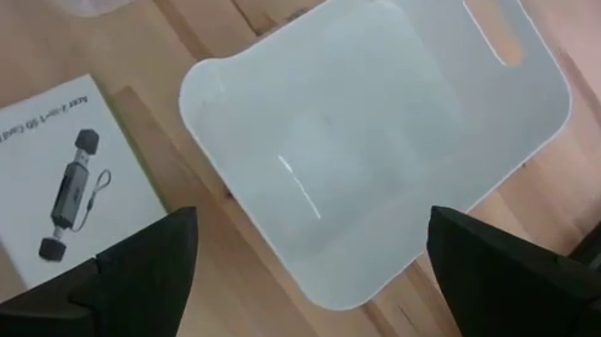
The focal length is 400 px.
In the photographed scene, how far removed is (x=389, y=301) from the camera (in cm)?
28.8

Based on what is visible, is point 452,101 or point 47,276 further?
point 452,101

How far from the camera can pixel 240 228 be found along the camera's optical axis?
0.261m

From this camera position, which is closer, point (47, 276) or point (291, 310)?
point (47, 276)

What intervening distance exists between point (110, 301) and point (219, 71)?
0.523 ft

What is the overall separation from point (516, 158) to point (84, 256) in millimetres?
251

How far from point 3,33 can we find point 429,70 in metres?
0.283

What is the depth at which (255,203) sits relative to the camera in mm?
262

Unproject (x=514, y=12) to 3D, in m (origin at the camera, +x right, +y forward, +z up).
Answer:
(0.126, 0.238, 0.092)

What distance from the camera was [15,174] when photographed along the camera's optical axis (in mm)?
214

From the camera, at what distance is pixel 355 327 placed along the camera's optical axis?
27.9 cm

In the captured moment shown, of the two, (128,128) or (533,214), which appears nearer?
(128,128)

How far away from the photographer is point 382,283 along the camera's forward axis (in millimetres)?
200

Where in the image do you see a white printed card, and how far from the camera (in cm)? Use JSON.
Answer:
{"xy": [53, 180], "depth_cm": 21.9}

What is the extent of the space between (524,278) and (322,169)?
205 mm

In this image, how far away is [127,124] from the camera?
0.802 ft

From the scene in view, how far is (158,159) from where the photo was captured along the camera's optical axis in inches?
9.78

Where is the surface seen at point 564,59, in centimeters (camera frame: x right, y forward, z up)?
(22.3, 34.4, 9.2)
